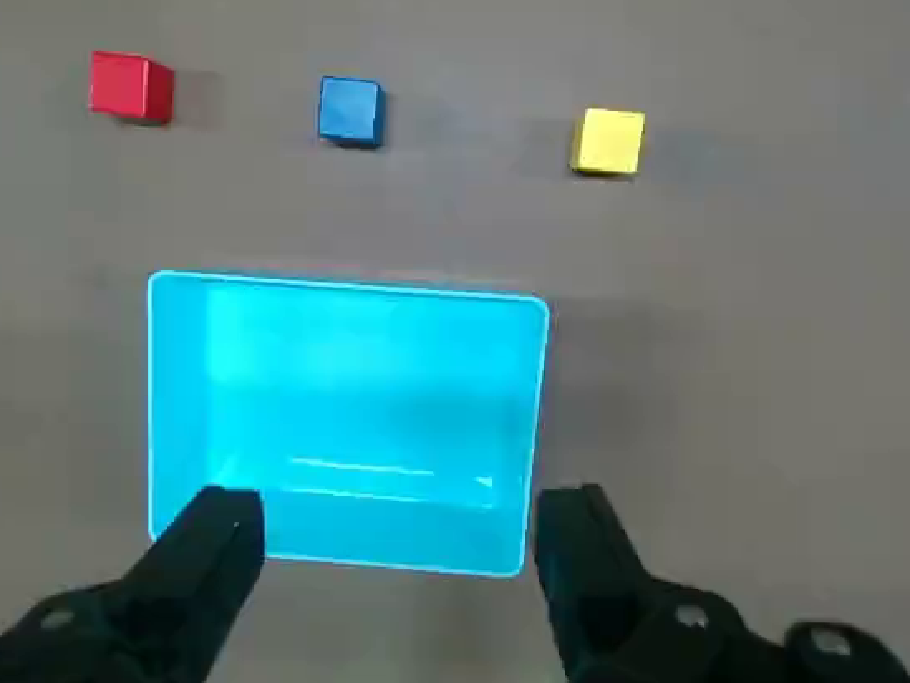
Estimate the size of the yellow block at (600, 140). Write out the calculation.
True span ≈ 5.3 cm
Edges: (576, 138), (640, 145)
Span in pixels = √((640 − 576)² + (145 − 138)²) = 64 px
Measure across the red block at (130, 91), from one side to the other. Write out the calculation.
True span ≈ 5.2 cm
Edges: (127, 117), (136, 55)
Span in pixels = √((136 − 127)² + (117 − 55)²) = 63 px
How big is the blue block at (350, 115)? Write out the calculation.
True span ≈ 5.4 cm
Edges: (348, 144), (354, 78)
Span in pixels = √((354 − 348)² + (144 − 78)²) = 66 px
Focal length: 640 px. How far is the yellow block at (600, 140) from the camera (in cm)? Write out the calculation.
Distance = focal length × true span ÷ span in pixels = 640 × 5.3 ÷ 64 = 53.0 cm
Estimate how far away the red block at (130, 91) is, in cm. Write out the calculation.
Distance = focal length × true span ÷ span in pixels = 640 × 5.2 ÷ 63 = 52.8 cm
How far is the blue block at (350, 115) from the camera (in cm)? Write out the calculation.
Distance = focal length × true span ÷ span in pixels = 640 × 5.4 ÷ 66 = 52.4 cm
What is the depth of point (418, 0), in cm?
56.0
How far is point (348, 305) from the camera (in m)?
0.60
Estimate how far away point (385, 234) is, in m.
0.59
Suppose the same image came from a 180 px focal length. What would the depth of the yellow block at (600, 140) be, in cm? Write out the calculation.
Distance = focal length × true span ÷ span in pixels = 180 × 5.3 ÷ 64 = 14.9 cm
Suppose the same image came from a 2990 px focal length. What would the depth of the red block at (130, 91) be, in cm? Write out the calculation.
Distance = focal length × true span ÷ span in pixels = 2990 × 5.2 ÷ 63 = 246.8 cm
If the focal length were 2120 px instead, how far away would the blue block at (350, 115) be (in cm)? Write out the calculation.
Distance = focal length × true span ÷ span in pixels = 2120 × 5.4 ÷ 66 = 173.5 cm
